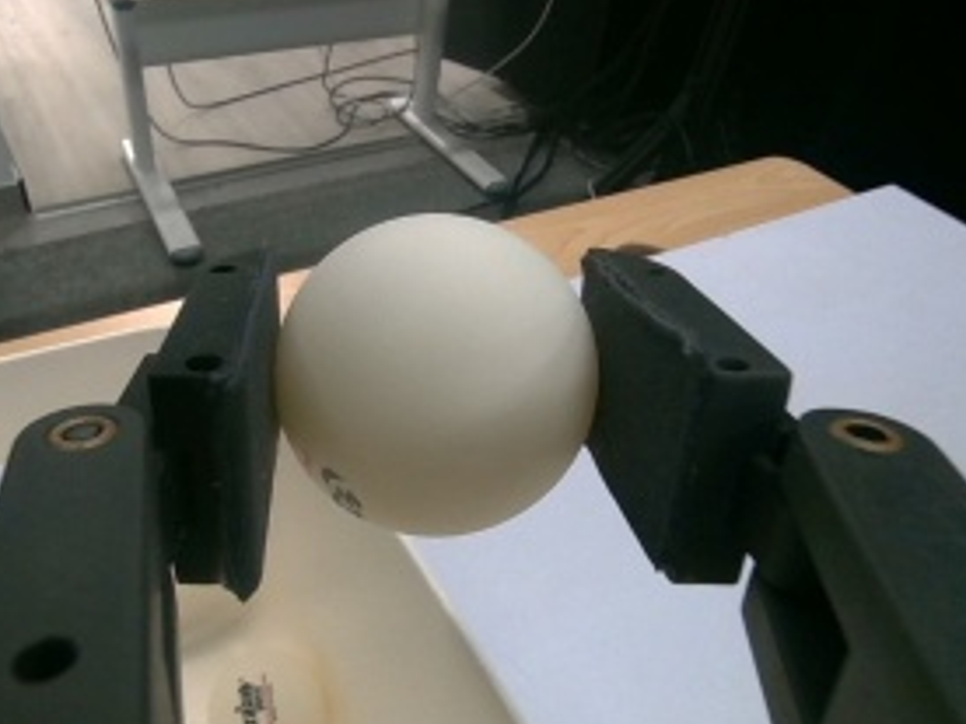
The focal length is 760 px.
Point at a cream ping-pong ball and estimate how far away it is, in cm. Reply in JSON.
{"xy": [435, 379], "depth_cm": 9.9}
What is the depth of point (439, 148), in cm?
204.8
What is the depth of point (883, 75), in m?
1.324
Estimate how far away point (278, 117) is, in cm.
216.2
